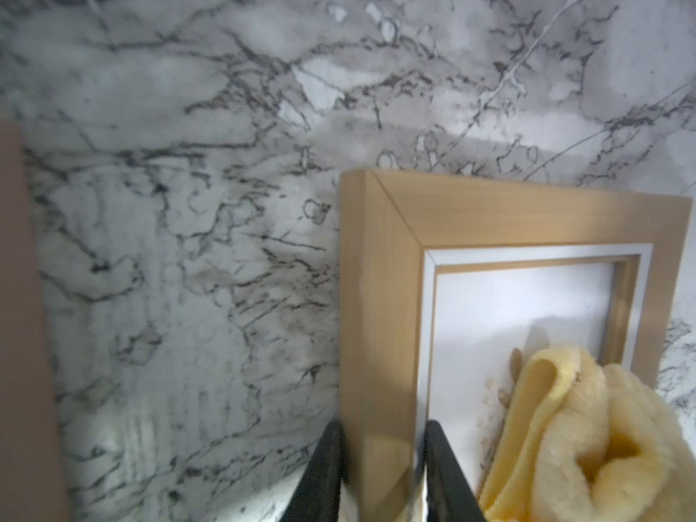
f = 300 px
### Is the gap between the camera and the spot at pixel (402, 306) smaller than 4 centimetres?
No

### How much distance separates the camera from the spot at pixel (293, 438)? (Unit: centimetres) Leave out the unit.
9.1

### What's the range from the camera to the spot at pixel (347, 318)? (Unit: centimetres) Leave out the unit.
7.8

